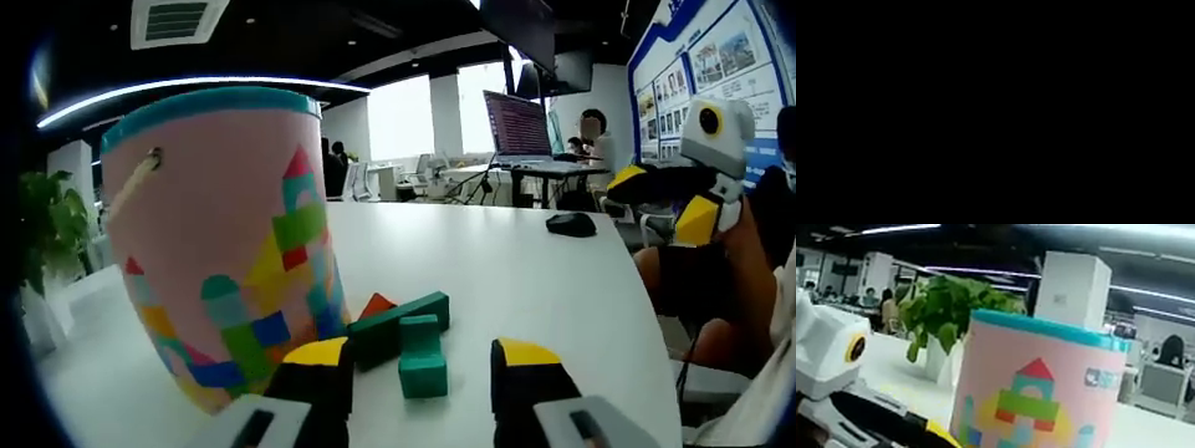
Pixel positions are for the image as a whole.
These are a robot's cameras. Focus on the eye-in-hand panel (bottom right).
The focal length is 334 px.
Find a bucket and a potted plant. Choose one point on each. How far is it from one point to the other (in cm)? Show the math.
Bucket: at (1041, 412), depth ≈ 32.1 cm
Potted plant: at (946, 310), depth ≈ 80.4 cm
Offset in the image plane ≈ 21.0 cm
Depth offset = 80.4 - 32.1 = 48.3 cm
Total distance = √(offset in the image plane² + depth offset²) = √(21.0² + 48.3²) = 52.7 cm
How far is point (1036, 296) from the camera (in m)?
5.37
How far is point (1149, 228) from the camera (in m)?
3.33
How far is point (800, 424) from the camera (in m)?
0.24
